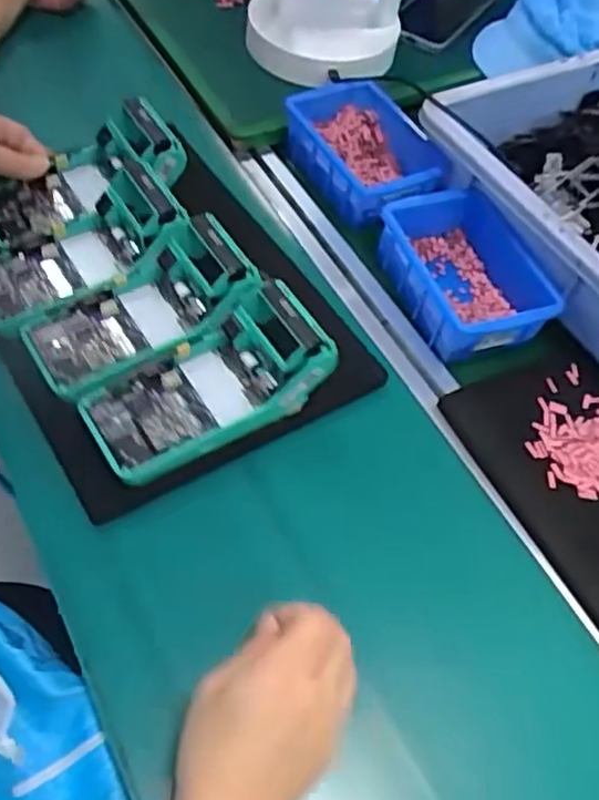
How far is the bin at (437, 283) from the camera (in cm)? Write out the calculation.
Edges: (402, 199), (511, 346)
Real span ≈ 15.6 cm
Span in pixels = sqrt((511 - 402)^2 + (346 - 199)^2) = 183 px
Focal length ≈ 720 px
Distance from the camera = focal length * real span / span in pixels = 720 * 15.6 / 183 = 61.4 cm
